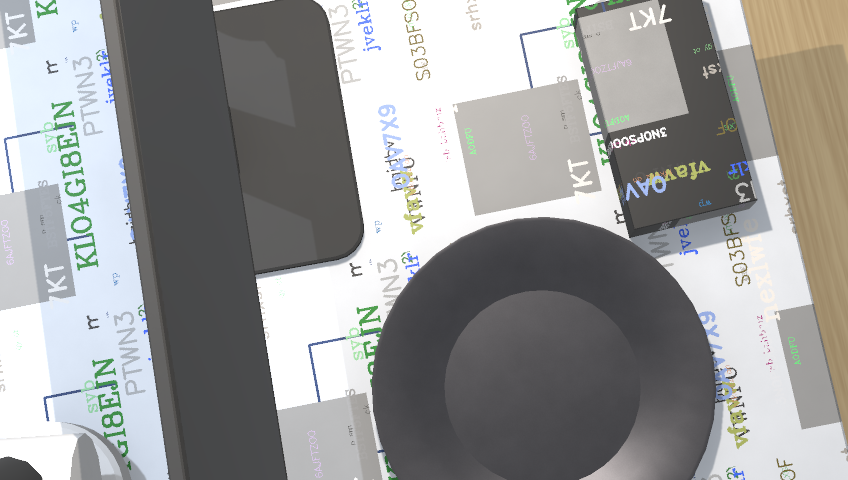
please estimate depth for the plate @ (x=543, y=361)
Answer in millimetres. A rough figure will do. about 1180 millimeters
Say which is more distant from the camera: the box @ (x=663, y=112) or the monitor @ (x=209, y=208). the box
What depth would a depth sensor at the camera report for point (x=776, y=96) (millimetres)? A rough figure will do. about 1953 millimeters
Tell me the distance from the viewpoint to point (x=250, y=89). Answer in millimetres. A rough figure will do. about 1219 millimeters
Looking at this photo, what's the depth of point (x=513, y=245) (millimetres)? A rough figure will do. about 1184 millimeters
